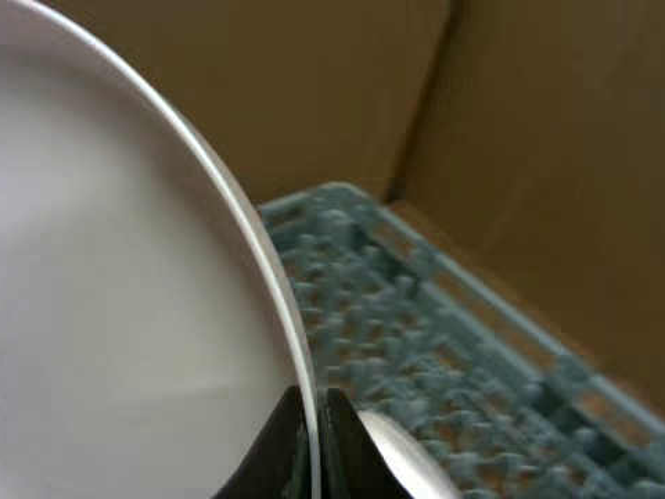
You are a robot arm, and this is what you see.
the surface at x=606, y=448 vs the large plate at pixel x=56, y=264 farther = the surface at x=606, y=448
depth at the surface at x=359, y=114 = 56.8 centimetres
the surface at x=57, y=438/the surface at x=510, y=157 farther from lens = the surface at x=510, y=157
